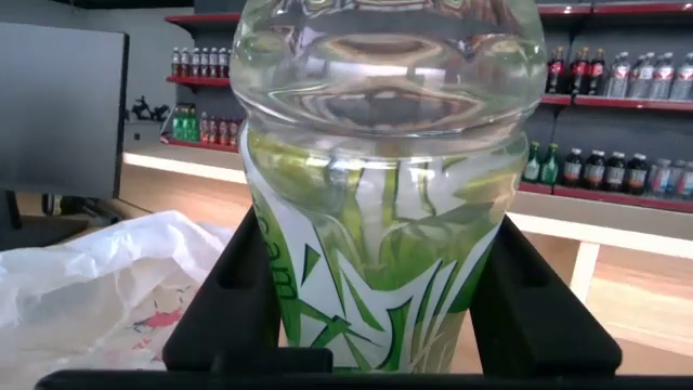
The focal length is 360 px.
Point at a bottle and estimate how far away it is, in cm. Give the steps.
Position in the image: (574, 160)
Opposite edges: (571, 187), (574, 149)
Size in pixels = √((574 − 571)² + (187 − 149)²) = 38 px
True size ≈ 17.3 cm
Distance = focal length × true size / size in pixels = 360 × 17.3 / 38 = 163.9 cm
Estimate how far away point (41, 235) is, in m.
0.659
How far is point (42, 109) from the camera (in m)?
0.617
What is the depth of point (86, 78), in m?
0.606
